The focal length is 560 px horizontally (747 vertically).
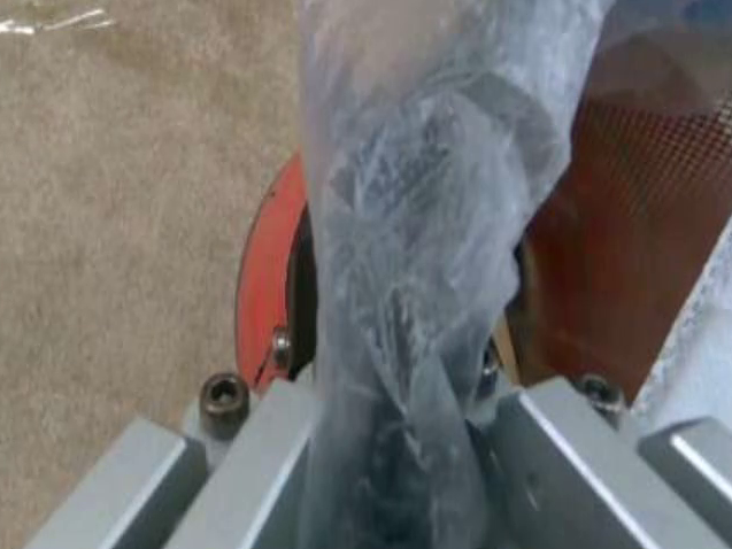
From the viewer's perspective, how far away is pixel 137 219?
46.4 centimetres

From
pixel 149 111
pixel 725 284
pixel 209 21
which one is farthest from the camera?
pixel 209 21

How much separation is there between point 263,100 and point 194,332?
0.658ft

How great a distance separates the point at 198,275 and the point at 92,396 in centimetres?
11.0

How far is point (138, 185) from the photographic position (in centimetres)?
47.5

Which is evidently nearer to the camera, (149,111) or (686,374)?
(686,374)

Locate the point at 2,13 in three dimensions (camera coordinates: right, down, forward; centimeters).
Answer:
(-34.4, -18.5, 49.0)

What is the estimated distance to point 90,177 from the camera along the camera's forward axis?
0.462 metres

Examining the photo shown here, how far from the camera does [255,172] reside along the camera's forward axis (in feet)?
1.708

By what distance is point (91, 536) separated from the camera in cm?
6.5

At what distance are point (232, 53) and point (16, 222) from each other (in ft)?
0.796

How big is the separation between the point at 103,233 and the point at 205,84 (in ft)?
0.515

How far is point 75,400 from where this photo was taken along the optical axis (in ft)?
1.312

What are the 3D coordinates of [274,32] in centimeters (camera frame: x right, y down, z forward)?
(-10.0, -19.6, 59.1)

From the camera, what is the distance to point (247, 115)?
540 millimetres

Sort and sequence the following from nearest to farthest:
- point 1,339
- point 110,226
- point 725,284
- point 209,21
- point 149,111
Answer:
point 725,284 < point 1,339 < point 110,226 < point 149,111 < point 209,21

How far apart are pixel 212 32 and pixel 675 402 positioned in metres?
0.525

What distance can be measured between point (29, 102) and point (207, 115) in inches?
6.18

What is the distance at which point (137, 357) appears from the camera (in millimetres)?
426

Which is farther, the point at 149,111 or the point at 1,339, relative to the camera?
the point at 149,111

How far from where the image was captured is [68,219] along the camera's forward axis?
44.3 cm

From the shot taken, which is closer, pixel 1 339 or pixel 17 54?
pixel 1 339

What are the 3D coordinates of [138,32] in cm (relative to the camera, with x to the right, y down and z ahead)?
(-22.8, -18.2, 53.4)
